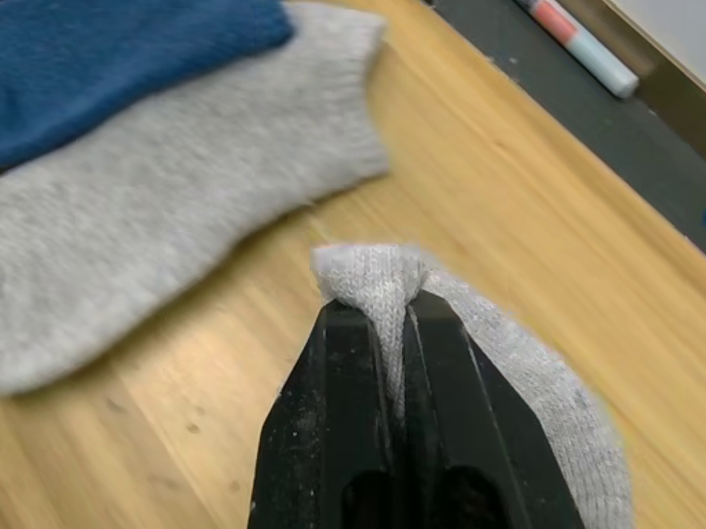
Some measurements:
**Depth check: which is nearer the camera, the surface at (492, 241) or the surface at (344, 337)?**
Closer: the surface at (344, 337)

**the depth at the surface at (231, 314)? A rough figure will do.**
7 inches from the camera.

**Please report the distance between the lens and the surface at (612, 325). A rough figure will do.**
Roughly 8 inches.

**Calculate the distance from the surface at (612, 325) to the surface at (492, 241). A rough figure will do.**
Best guess: 2 inches.

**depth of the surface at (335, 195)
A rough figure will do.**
8 inches or so.

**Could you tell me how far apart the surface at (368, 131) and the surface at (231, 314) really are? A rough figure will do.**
Somewhere around 4 inches.

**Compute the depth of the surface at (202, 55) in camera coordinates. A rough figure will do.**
Somewhere near 9 inches.

